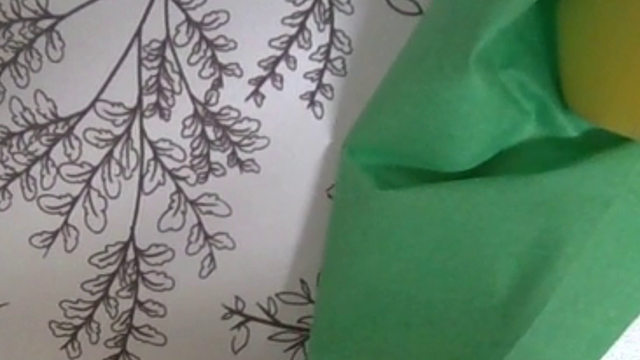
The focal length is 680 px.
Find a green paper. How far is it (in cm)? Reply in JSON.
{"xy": [506, 233], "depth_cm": 8.2}
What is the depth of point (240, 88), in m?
0.087
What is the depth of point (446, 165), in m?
0.083
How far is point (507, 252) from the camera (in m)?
0.083
